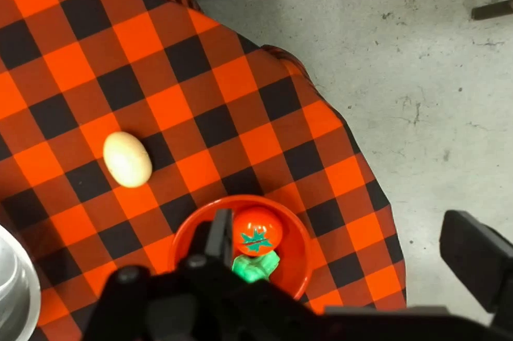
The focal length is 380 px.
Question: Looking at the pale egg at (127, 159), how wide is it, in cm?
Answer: That'd be about 4.4cm.

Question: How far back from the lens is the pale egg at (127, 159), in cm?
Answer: That's 40.1cm.

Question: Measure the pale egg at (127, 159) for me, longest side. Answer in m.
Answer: I'd guess 0.063m.

